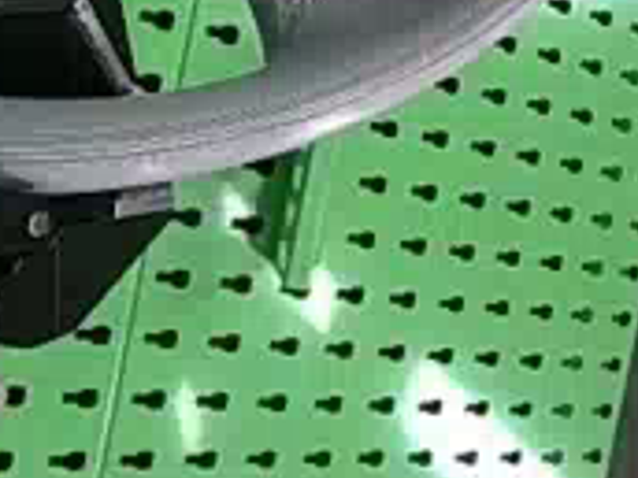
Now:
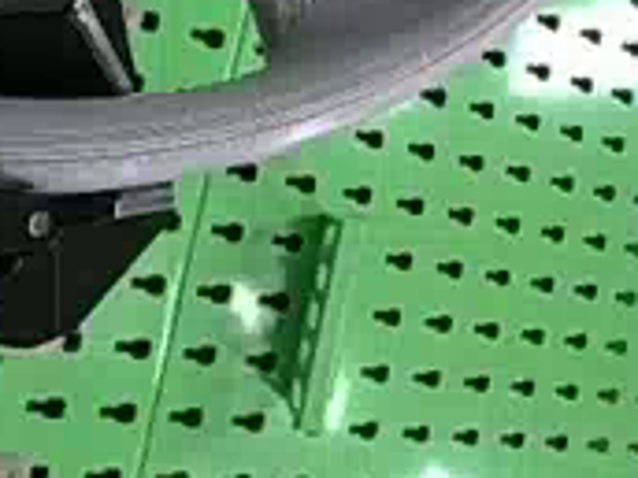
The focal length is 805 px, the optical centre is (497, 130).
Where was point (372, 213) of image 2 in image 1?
hidden
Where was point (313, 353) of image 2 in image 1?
[299, 214]
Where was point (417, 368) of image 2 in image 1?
[403, 237]
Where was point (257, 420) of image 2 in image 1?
[245, 284]
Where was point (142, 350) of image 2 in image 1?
hidden
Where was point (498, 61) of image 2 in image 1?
out of view
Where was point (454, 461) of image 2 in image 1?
[440, 328]
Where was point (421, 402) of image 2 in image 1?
[407, 269]
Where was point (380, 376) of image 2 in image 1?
[366, 244]
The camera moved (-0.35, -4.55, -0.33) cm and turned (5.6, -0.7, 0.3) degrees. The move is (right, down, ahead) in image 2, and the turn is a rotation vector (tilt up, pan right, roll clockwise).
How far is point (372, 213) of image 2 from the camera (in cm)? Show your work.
Same point in image 1: hidden, so can't triangulate
Estimated depth ≈ 69.6 cm
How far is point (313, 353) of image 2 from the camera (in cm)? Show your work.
Same point in image 1: (299, 214)
Lens distortion: small
Without the rotation = (299, 214) rotated by (-5.6, 0.7, -0.3) degrees = (307, 295)
Disparity in y = 295 - 353 = -58 px
Pixels from centre = 295 - 130 = 165 px
Depth = (focal length * move down - pixels from centre * move ahead) / disparity = (805 * (-4.55) - 165 * (-0.33)) / (-58) = (-3662.75 - (-54.45)) / (-58) = -3608.3 / (-58) = 62.2 cm
